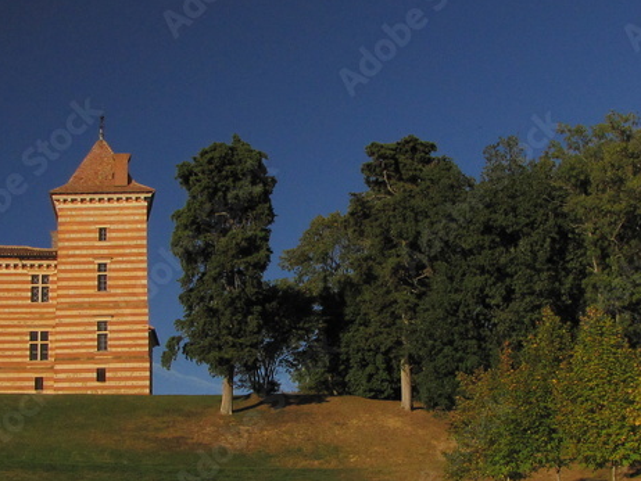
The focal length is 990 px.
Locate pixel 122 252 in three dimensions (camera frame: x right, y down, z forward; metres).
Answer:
(-14.99, 0.99, 75.18)

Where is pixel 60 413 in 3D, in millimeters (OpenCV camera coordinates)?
(-17381, 11612, 65675)

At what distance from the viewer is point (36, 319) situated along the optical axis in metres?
77.5

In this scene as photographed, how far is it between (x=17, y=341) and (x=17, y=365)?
6.21 feet

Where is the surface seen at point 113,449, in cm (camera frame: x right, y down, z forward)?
(-1257, 1271, 5943)

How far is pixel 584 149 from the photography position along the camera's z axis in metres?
70.7

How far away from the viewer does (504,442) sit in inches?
1736

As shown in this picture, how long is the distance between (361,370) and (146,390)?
16.2 meters

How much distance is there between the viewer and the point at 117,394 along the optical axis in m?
71.9

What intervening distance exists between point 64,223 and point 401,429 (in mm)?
30190

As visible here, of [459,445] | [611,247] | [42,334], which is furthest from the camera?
[42,334]

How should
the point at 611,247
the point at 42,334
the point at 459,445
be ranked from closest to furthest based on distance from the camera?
the point at 459,445 < the point at 611,247 < the point at 42,334

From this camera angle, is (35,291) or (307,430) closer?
(307,430)

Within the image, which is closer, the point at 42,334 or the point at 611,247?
the point at 611,247

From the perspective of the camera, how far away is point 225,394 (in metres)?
67.4

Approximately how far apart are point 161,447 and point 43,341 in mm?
20867

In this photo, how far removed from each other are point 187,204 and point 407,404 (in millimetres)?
21184

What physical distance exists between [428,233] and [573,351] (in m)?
25.9

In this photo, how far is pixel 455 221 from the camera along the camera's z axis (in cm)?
6850

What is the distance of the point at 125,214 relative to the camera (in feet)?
249

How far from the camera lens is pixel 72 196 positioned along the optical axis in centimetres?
7561

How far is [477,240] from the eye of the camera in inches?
2620
